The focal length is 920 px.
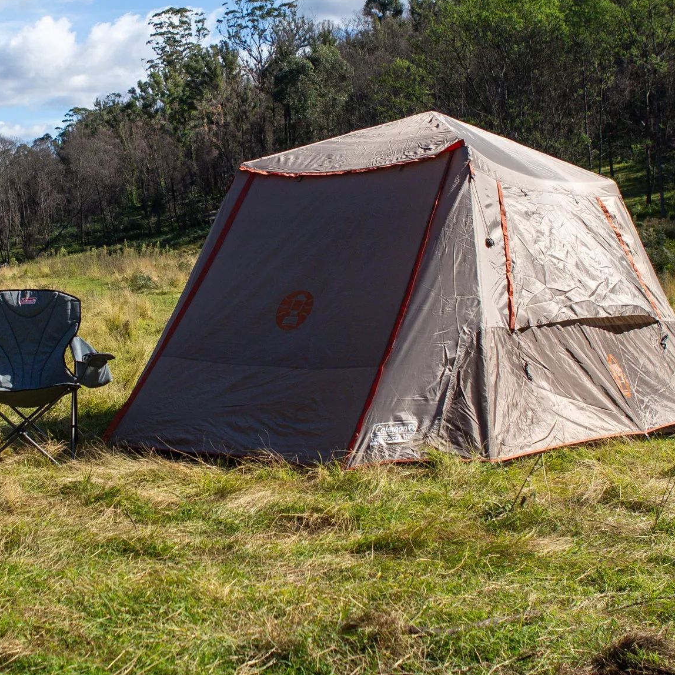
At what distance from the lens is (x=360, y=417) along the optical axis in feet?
16.8

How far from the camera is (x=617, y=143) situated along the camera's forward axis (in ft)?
107

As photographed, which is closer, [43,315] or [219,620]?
[219,620]

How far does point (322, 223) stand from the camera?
5873mm

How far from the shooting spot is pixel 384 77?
28.2m

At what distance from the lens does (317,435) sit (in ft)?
17.1

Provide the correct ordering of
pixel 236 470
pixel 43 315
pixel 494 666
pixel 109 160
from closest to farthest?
1. pixel 494 666
2. pixel 236 470
3. pixel 43 315
4. pixel 109 160

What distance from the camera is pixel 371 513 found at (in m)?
4.27

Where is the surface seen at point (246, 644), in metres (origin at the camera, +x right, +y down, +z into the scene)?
(-0.28, 0.94, 2.93)

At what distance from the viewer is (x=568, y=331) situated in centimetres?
576

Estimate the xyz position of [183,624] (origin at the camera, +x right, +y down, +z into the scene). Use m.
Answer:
(-0.51, 0.93, 3.11)

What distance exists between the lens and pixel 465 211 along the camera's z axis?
555 cm

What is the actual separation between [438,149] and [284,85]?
105 feet

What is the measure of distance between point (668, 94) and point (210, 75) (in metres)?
19.8

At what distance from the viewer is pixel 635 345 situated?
613 centimetres

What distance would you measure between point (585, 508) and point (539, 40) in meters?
23.8

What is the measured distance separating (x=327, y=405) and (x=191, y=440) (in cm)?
86

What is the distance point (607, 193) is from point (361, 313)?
2.36 m

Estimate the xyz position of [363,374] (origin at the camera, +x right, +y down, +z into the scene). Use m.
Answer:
(0.15, 0.20, 5.28)

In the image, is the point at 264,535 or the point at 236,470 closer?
the point at 264,535

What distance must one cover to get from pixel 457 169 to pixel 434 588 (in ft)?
9.81

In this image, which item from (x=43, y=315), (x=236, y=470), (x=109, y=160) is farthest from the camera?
(x=109, y=160)

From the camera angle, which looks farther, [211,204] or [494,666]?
[211,204]
